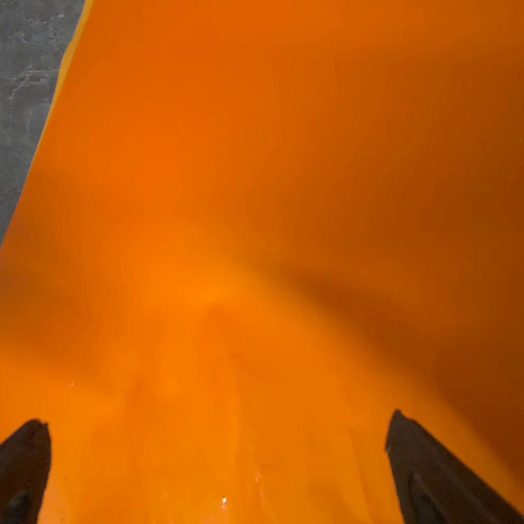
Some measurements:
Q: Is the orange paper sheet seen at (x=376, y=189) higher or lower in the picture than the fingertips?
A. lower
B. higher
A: B. higher
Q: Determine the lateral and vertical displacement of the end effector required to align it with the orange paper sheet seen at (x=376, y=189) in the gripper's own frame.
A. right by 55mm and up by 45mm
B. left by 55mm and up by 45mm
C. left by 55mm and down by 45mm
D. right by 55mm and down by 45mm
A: A. right by 55mm and up by 45mm
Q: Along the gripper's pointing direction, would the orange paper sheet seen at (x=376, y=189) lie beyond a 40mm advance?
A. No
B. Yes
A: B. Yes
